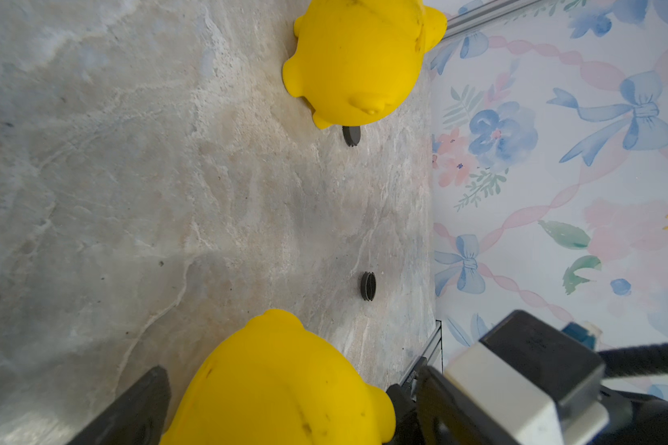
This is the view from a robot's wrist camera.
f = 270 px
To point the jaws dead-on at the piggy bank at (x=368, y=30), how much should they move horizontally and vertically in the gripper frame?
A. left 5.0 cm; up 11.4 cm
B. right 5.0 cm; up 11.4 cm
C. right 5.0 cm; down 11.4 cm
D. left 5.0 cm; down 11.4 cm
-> B
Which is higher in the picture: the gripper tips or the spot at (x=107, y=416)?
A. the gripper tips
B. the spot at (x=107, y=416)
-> A
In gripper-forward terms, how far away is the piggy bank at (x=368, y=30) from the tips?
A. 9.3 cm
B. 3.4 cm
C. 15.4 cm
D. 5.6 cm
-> C
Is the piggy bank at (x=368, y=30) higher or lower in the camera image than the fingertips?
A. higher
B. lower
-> A
